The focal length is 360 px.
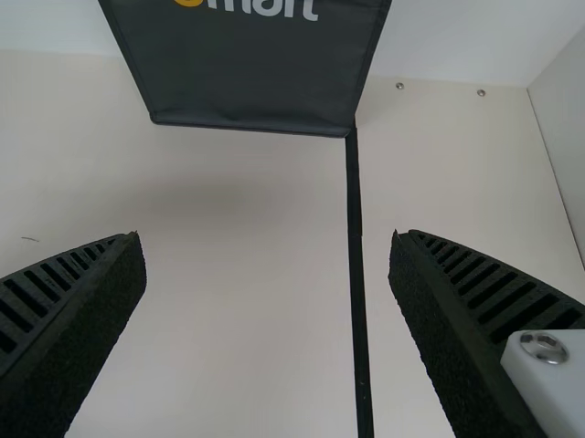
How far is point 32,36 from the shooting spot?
54.8 cm

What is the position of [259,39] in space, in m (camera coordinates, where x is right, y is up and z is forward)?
(-0.038, 0.200, 0.398)

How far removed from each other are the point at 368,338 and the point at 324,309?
60mm

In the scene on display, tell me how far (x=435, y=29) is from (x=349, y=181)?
0.258m

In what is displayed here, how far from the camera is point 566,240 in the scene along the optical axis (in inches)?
19.10

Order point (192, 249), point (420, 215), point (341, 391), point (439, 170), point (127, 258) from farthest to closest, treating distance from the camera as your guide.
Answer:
point (439, 170), point (420, 215), point (192, 249), point (341, 391), point (127, 258)

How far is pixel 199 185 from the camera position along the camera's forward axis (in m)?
0.484

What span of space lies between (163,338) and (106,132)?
1.003 feet

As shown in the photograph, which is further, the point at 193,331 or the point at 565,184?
the point at 565,184

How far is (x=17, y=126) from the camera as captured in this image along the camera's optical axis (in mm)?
506

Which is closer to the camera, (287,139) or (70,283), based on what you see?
(70,283)

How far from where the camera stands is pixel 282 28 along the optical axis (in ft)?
1.263

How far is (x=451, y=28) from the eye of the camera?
0.514m

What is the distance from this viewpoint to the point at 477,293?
0.080 m

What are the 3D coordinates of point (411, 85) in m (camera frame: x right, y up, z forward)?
(0.195, 0.220, 0.589)

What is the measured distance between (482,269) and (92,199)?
19.27 inches

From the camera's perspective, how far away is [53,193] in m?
0.465

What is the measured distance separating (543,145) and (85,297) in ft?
2.154

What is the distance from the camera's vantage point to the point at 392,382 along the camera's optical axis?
0.394m

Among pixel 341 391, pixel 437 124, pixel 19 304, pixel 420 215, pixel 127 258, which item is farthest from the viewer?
pixel 437 124

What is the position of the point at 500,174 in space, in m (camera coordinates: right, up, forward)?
(0.304, 0.065, 0.523)

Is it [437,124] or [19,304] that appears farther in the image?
[437,124]

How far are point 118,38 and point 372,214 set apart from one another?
37.0 cm
